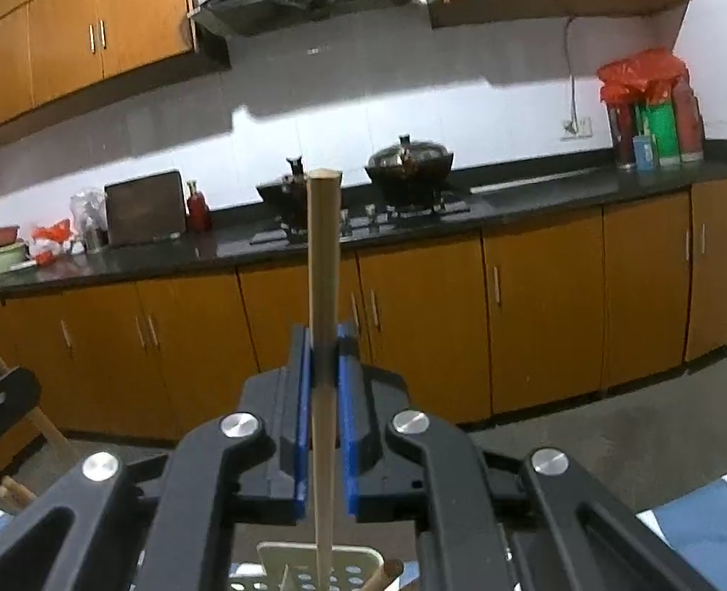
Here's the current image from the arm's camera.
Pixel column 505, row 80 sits 1.68 meters from the camera.
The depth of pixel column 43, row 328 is 1.51 meters.
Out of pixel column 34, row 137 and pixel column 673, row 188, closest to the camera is pixel column 673, row 188.
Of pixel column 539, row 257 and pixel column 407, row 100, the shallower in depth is pixel column 539, row 257.
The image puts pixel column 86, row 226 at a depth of 1.84 meters.
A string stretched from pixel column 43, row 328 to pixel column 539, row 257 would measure 1.87 meters.
